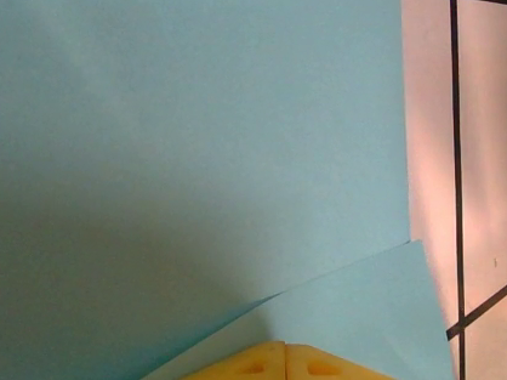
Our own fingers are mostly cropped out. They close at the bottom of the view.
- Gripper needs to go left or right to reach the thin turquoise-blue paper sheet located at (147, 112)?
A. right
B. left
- B
